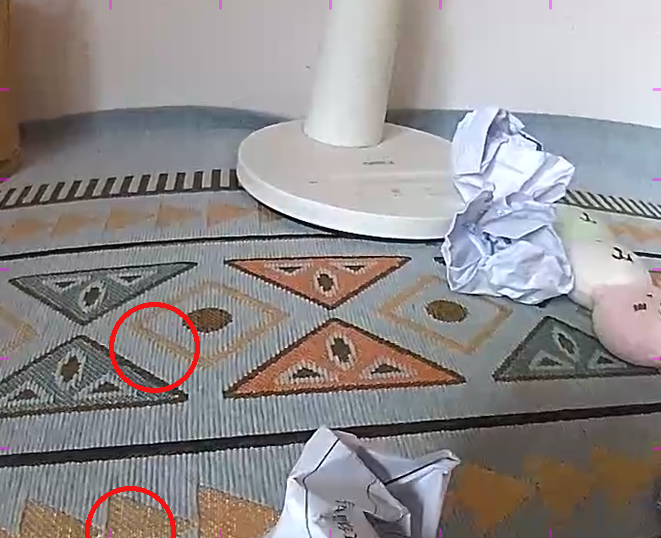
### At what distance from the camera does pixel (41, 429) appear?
172 millimeters

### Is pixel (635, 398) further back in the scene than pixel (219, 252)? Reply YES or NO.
NO

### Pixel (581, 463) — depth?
183 millimeters

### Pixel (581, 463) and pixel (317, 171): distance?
207 millimeters

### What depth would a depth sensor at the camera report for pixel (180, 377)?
199 millimeters

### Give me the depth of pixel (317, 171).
325 millimeters

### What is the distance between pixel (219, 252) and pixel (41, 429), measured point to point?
124 millimeters

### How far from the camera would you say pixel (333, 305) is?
245 millimeters

